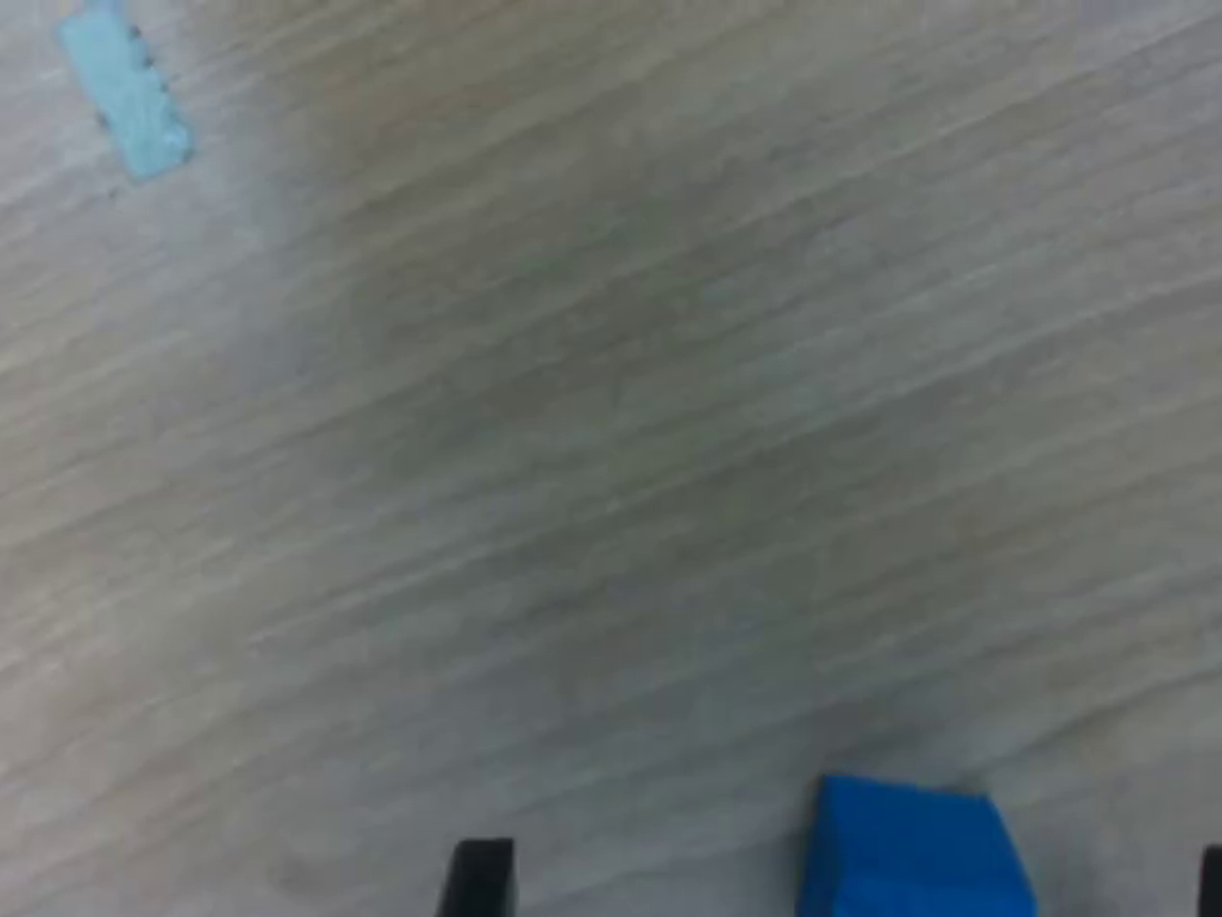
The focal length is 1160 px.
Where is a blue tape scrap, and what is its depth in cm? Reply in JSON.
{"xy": [107, 52], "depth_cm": 16.2}
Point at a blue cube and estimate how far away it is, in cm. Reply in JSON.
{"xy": [898, 851], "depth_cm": 15.7}
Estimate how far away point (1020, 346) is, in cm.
15.9
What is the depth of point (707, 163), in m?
0.158
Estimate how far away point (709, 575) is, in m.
0.170
